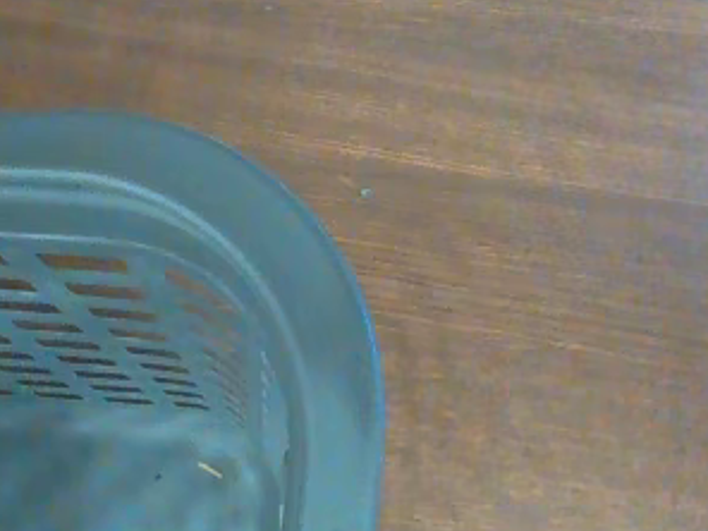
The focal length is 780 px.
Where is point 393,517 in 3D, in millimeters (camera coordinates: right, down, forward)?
(22, 140, 421)

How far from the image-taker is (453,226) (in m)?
0.477

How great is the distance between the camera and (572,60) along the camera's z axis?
514mm

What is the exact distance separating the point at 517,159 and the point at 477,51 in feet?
0.262

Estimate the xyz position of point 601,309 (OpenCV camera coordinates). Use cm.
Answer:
(14.7, 2.7, 46.0)

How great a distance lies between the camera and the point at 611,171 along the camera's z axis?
489mm

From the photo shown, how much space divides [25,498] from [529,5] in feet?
1.423

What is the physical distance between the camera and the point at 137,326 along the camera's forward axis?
0.886ft

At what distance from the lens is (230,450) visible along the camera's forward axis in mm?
415

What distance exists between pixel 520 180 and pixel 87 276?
321mm

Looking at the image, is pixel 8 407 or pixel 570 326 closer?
pixel 8 407

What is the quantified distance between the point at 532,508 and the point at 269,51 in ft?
1.074

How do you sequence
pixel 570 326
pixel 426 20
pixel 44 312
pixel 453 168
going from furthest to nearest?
pixel 426 20 → pixel 453 168 → pixel 570 326 → pixel 44 312

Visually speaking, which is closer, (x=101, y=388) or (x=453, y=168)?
(x=101, y=388)

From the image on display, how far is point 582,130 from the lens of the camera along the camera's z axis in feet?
1.634

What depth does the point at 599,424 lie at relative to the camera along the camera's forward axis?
1.436 ft

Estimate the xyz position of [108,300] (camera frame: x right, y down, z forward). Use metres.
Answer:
(-0.077, 0.011, 0.244)

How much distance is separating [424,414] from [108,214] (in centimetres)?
28.8

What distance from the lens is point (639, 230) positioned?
0.476 meters

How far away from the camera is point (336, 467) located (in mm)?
159

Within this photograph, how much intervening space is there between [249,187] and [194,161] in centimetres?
1.5

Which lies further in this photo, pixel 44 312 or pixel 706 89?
pixel 706 89

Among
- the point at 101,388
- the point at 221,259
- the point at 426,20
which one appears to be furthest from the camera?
the point at 426,20
